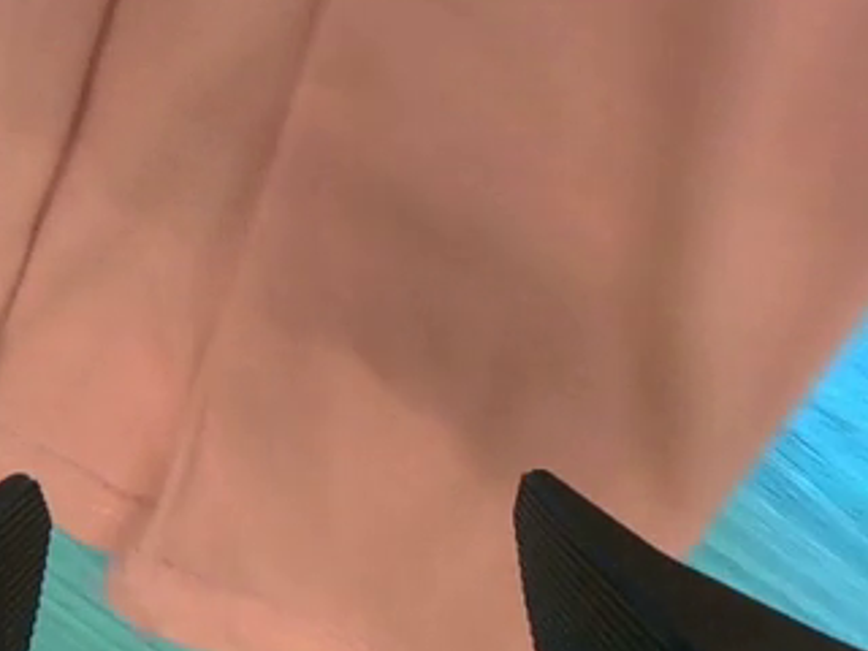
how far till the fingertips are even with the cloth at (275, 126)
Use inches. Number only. 2.5
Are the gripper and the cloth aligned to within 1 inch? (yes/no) Yes
